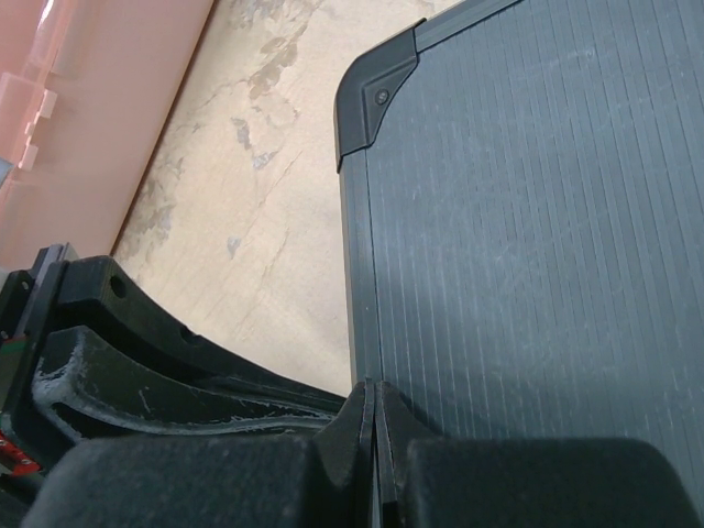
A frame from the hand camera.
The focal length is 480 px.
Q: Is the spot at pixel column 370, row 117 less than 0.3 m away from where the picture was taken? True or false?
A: true
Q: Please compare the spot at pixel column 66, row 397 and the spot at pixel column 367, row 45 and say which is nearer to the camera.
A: spot at pixel column 66, row 397
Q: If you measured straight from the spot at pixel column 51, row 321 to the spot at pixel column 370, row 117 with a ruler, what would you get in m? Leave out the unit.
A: 0.117
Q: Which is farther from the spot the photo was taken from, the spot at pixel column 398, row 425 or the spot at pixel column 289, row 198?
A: spot at pixel column 289, row 198
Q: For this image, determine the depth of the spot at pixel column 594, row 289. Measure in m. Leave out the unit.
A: 0.117
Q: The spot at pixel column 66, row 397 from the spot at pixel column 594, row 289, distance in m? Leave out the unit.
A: 0.134
